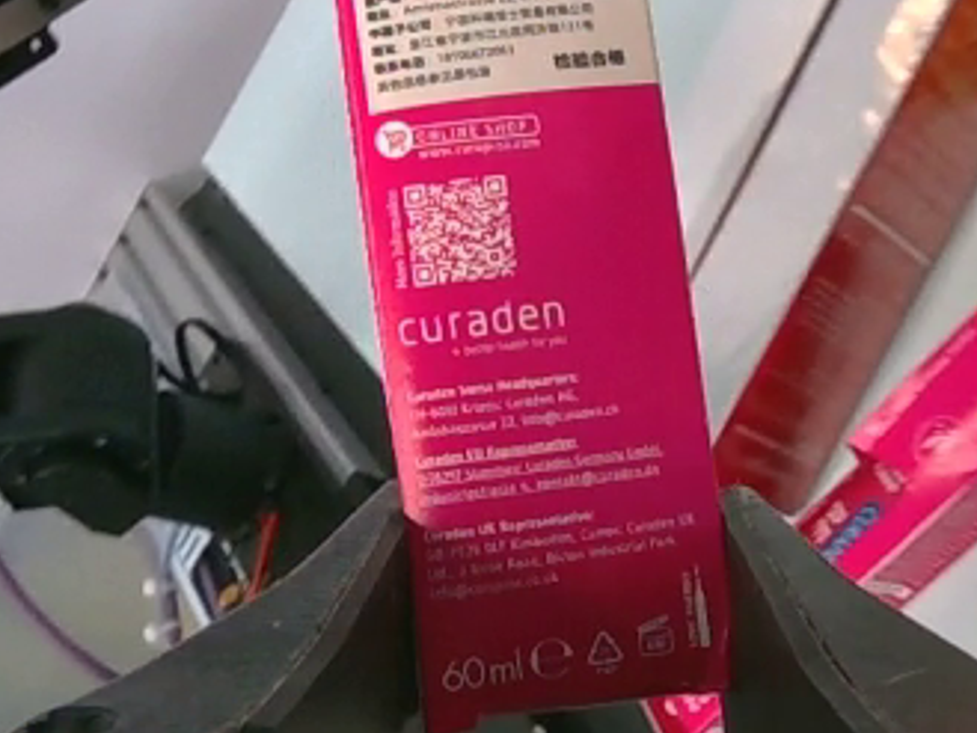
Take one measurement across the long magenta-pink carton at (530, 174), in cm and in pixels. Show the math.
Physical span ≈ 3.5 cm
Opposite edges: (362, 196), (669, 157)
Span in the image = √((669 - 362)² + (196 - 157)²) = 309 px
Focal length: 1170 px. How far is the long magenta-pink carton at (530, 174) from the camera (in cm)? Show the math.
Depth = focal length × physical span / span in the image = 1170 × 3.5 / 309 = 13.3 cm
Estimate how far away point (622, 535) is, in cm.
13.0
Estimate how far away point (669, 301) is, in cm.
13.3
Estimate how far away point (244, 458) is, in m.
0.56
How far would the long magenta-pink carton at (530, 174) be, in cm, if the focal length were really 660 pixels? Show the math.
Depth = focal length × physical span / span in the image = 660 × 3.5 / 309 = 7.5 cm
